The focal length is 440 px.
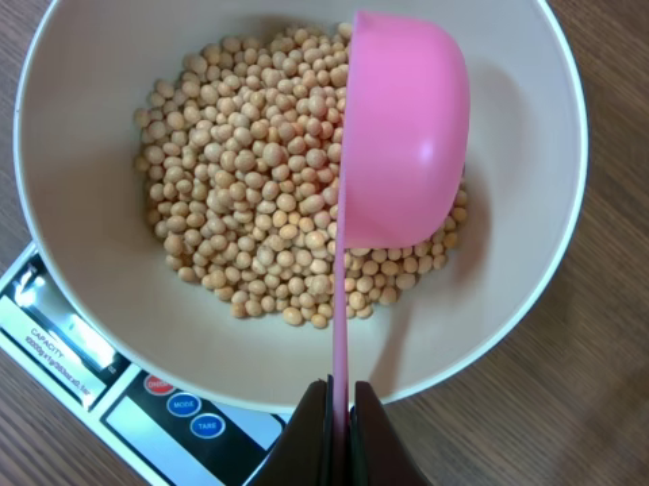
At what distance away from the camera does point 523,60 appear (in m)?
0.143

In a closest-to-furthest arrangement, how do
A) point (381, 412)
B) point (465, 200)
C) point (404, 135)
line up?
point (381, 412), point (404, 135), point (465, 200)

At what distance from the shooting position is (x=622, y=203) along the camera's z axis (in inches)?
9.09

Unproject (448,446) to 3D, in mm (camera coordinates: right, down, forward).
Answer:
(61, 100, 213)

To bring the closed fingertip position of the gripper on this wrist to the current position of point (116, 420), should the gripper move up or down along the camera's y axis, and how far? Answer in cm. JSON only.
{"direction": "down", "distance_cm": 4.5}

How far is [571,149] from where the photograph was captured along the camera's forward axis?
13.0 cm

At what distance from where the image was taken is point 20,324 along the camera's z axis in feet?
0.669

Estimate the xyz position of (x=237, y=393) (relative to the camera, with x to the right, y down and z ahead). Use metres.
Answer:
(-0.024, 0.041, 0.121)

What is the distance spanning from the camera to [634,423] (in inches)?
8.46

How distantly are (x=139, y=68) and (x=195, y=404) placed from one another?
0.142 metres

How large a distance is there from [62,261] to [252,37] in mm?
119

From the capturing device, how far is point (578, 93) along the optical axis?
129 mm

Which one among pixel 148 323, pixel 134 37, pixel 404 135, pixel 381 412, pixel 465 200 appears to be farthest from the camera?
pixel 465 200

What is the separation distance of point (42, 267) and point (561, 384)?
258mm

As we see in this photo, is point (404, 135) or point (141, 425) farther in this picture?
point (141, 425)

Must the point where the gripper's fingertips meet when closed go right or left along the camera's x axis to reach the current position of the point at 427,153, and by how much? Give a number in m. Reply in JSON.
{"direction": "right", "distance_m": 0.024}

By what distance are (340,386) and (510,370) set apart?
0.534 feet

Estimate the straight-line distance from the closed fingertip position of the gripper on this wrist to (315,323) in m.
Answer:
0.079

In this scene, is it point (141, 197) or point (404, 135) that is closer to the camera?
point (404, 135)

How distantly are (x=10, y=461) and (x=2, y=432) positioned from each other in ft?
0.045

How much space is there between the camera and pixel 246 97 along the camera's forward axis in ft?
0.583

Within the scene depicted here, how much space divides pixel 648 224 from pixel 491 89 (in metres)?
0.142

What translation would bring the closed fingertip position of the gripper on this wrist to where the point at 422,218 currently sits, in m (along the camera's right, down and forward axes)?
(0.025, -0.042, 0.033)

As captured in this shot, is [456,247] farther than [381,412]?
Yes

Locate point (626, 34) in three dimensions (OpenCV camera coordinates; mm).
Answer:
(176, -121, 245)

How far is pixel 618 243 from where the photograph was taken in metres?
0.228

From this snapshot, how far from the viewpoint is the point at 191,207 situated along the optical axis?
0.173m
